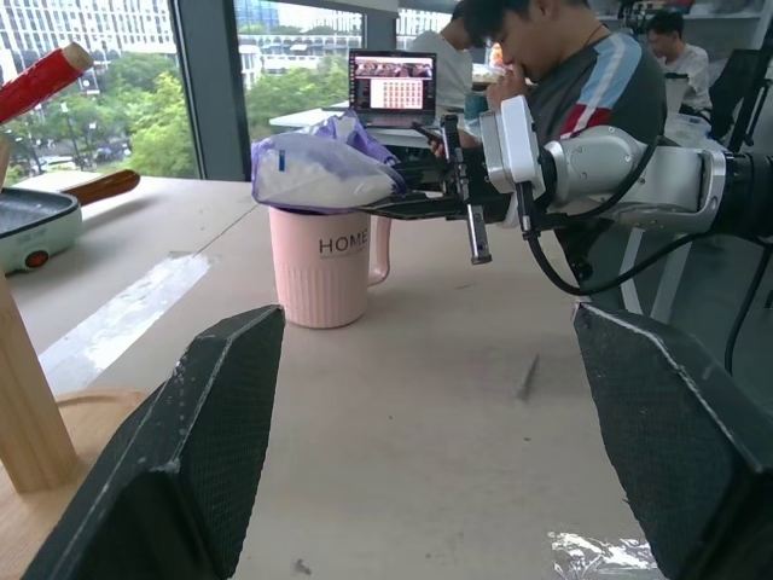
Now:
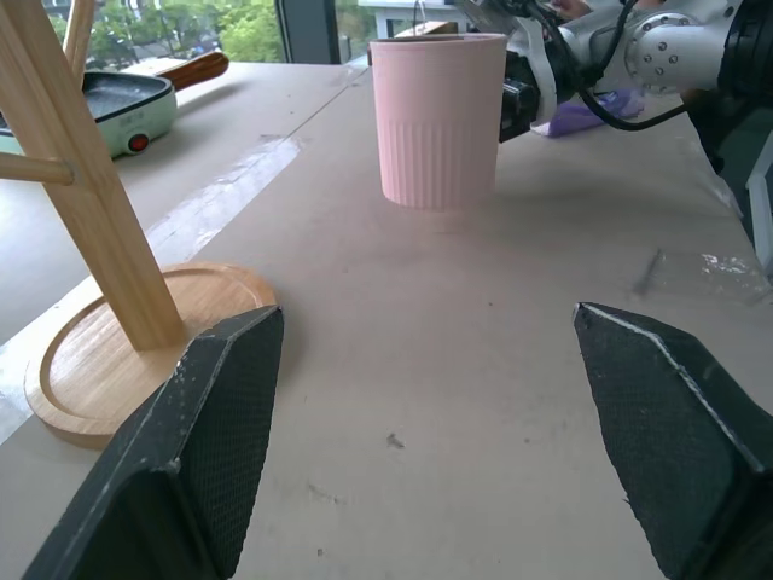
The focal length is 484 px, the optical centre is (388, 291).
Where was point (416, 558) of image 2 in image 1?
out of view
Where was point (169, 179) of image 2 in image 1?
[69, 297]
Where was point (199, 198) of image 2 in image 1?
[102, 318]
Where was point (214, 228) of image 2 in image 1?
[116, 350]
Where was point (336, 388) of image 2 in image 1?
hidden
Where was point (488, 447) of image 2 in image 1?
[392, 566]
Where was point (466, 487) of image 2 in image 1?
out of view
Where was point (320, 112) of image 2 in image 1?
[230, 228]
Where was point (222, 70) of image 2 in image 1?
[132, 186]
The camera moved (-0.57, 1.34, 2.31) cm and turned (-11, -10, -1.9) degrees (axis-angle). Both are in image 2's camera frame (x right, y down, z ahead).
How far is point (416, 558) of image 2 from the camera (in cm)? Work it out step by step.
In image 1: out of view, so can't triangulate
Depth ≈ 16.8 cm
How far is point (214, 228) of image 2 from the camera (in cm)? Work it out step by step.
In image 1: (116, 350)
Lens distortion: small
Corrected for the turn = (116, 350) rotated by (11, 10, 1.9) degrees = (219, 249)
Parallax in y = 249 - 228 = 21 px
Pixels from centre = 249 - 291 = -42 px
Depth = (focal length · move down - pixels from centre · move ahead) / parallax = (484 · 1.34 - (-42) · 2.31) / 21 = (648.56 - (-97.02)) / 21 = 745.58 / 21 = 35.5 cm
